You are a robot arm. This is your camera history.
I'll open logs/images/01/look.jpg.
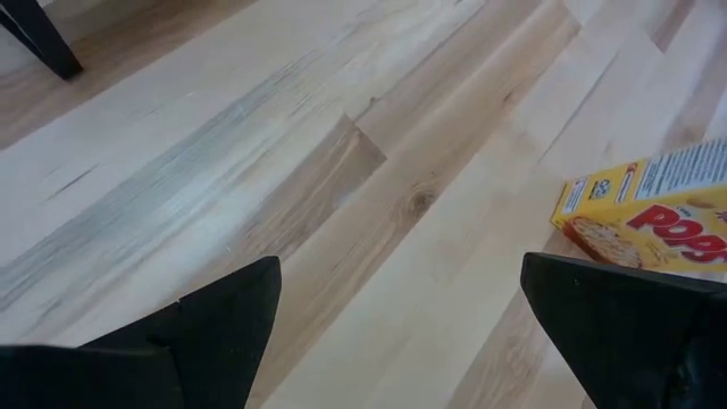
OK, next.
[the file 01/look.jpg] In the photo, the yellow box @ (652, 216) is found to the right of the gripper.
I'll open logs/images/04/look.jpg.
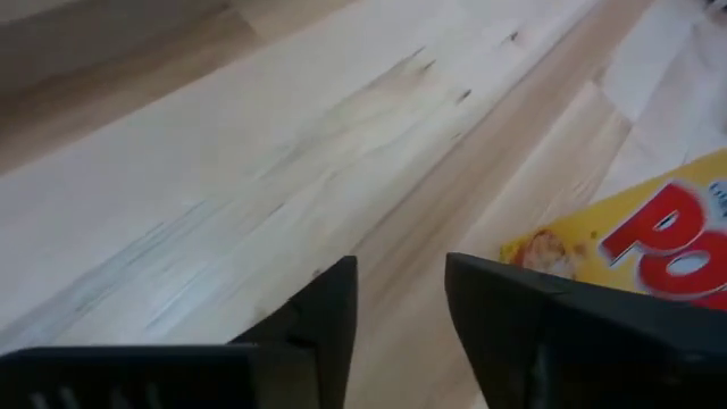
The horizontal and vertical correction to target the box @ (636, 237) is 8.2 centimeters right and 0.3 centimeters up.
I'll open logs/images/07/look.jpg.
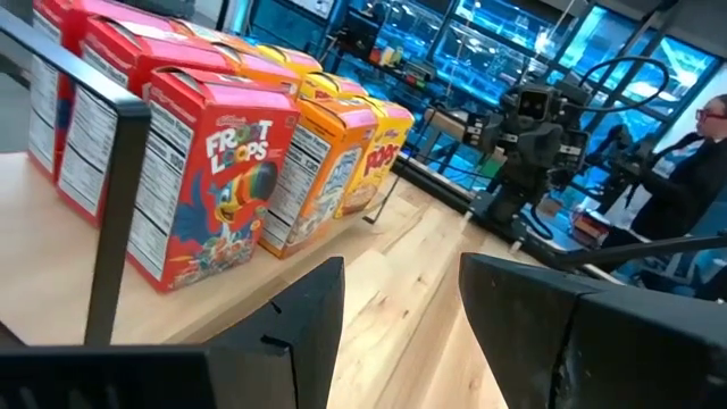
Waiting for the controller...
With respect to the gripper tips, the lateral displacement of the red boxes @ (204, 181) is 9.3 centimeters left.
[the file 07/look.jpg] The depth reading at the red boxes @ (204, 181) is 18.7 centimeters.
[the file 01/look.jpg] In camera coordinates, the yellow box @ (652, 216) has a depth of 22.2 centimeters.
